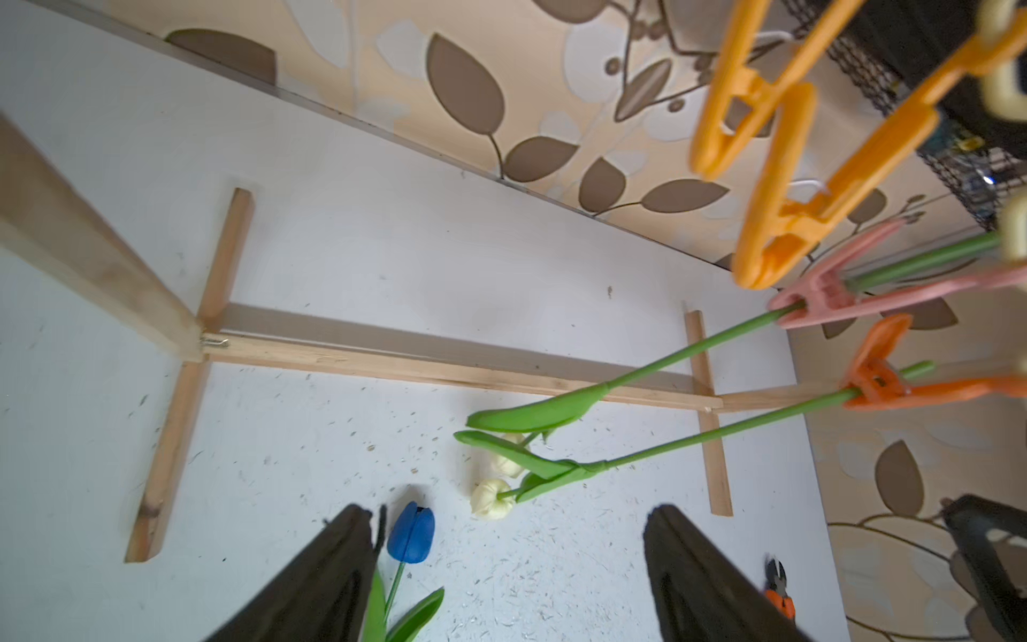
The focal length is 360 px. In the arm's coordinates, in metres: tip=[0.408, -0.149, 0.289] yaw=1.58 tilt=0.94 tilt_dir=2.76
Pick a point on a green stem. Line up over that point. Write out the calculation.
Green stem: at (397, 578)
Where the gripper would land: (371, 487)
Offset right in the image ~ 0.028 m
Offset up in the image ~ -0.067 m
Image right, in the arm's axes = (cos(yaw), sin(yaw)) = (cos(1.58), sin(1.58)) = (-0.009, 1.000)
Image up, in the arm's axes = (-sin(yaw), cos(yaw)) = (-1.000, -0.009)
Move = offset right * image right + offset up * image up = 0.028 * (-0.009, 1.000) + (-0.067) * (-1.000, -0.009) = (0.067, 0.029) m
New position = tip + move = (0.408, -0.149) + (0.067, 0.029) = (0.475, -0.120) m
Distance to move = sqrt(0.067**2 + 0.029**2) = 0.073 m
Lined up before moving (within 0.02 m)? 0.073 >= 0.02, so no
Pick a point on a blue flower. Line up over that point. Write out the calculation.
Blue flower: at (412, 533)
Where the gripper would land: (371, 487)
Offset right in the image ~ 0.033 m
Offset up in the image ~ -0.033 m
Image right, in the arm's axes = (cos(yaw), sin(yaw)) = (cos(1.58), sin(1.58)) = (-0.009, 1.000)
Image up, in the arm's axes = (-sin(yaw), cos(yaw)) = (-1.000, -0.009)
Move = offset right * image right + offset up * image up = 0.033 * (-0.009, 1.000) + (-0.033) * (-1.000, -0.009) = (0.033, 0.033) m
New position = tip + move = (0.408, -0.149) + (0.033, 0.033) = (0.441, -0.116) m
Distance to move = sqrt(0.033**2 + 0.033**2) = 0.047 m
Lined up before moving (within 0.02 m)? 0.047 >= 0.02, so no
